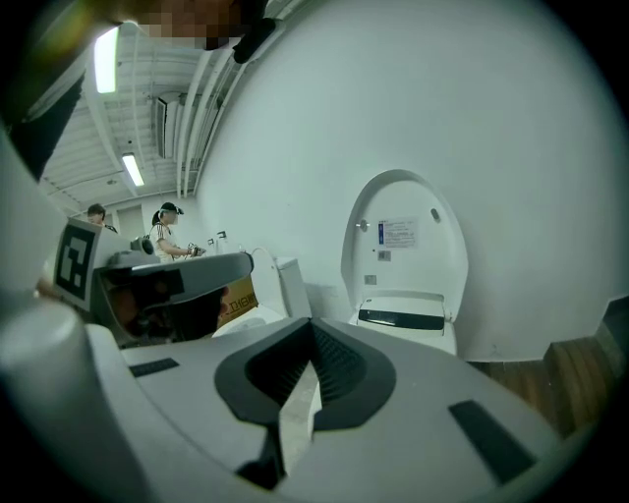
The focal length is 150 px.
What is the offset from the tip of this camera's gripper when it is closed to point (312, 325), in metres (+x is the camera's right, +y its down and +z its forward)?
(0.006, 0.004, -0.008)

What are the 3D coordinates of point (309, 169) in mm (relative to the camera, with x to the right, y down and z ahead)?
(-23, -443, 793)

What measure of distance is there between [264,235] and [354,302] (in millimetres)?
967

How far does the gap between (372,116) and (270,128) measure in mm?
792

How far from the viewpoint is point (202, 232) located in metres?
3.25

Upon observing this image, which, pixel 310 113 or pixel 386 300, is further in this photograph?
pixel 310 113

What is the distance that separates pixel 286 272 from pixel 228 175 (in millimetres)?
1581

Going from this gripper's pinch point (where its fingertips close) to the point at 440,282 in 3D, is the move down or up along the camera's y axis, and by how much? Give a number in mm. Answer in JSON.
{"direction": "down", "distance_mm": 68}

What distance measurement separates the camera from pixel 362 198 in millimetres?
561

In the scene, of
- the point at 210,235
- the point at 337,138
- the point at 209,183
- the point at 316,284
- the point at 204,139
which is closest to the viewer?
the point at 337,138

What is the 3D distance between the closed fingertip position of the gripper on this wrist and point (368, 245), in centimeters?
52.1

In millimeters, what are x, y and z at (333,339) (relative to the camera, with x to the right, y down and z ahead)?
(12, 56, 80)

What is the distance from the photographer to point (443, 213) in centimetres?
38.3

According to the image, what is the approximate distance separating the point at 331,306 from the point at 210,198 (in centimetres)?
263.8

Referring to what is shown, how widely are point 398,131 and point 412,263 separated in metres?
0.51

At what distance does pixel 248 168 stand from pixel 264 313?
1257 millimetres

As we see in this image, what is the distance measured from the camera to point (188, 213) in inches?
122.15

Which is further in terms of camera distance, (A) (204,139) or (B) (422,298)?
(A) (204,139)

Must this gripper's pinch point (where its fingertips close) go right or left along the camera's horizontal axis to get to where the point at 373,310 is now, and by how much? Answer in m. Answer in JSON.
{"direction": "right", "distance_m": 0.240}

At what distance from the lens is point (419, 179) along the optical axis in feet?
1.40

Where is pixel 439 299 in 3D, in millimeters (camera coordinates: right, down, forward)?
(438, 183, 404)

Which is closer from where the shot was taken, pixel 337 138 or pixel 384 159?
pixel 384 159

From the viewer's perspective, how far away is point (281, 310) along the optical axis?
760 millimetres

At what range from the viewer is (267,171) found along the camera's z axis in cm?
104.8

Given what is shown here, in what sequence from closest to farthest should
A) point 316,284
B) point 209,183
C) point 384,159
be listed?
1. point 384,159
2. point 316,284
3. point 209,183

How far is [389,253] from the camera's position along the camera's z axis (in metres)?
0.52

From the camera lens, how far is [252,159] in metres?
1.16
